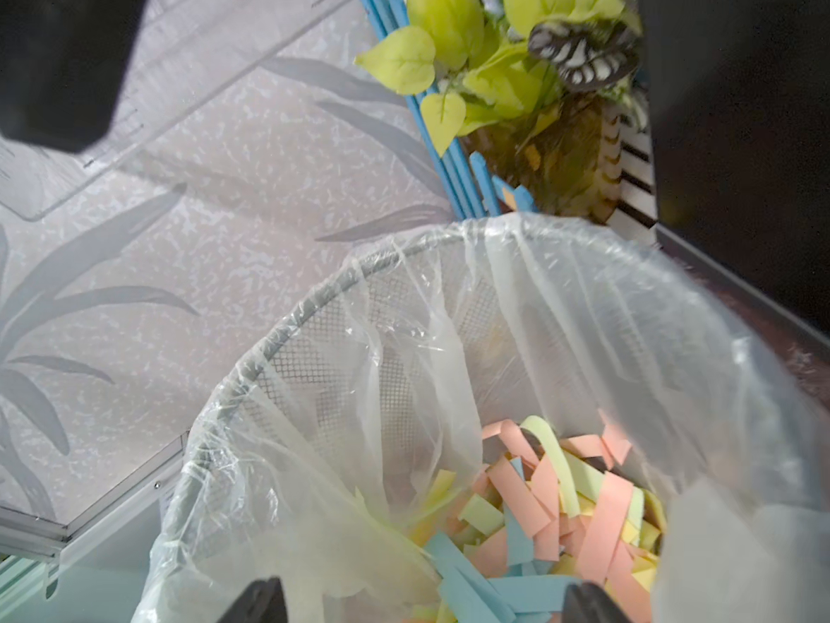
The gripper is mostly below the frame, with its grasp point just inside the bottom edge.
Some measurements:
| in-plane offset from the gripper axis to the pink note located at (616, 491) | right by 13.1 centimeters, down by 14.8 centimeters |
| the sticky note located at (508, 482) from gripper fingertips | 26.7 centimeters |
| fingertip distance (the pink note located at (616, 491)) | 26.7 centimeters |
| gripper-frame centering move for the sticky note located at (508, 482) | right by 6.3 centimeters, down by 16.2 centimeters |
